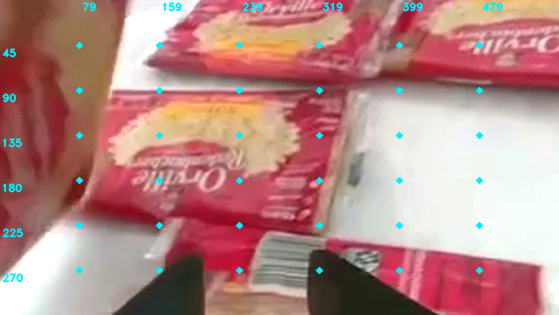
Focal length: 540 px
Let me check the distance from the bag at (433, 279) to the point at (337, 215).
6.1 cm.
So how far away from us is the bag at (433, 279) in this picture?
22.1 cm.
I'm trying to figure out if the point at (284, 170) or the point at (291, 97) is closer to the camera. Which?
The point at (284, 170).
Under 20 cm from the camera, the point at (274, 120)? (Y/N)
N.
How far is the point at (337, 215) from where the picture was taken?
26.8 cm.
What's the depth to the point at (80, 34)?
18.6 cm.
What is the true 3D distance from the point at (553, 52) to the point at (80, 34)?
24.3 cm.
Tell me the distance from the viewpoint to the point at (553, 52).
30.6 cm.
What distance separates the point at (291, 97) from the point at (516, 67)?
11.9 cm.
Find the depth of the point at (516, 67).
30.3 cm.
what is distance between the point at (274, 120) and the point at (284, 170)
4.1 cm.
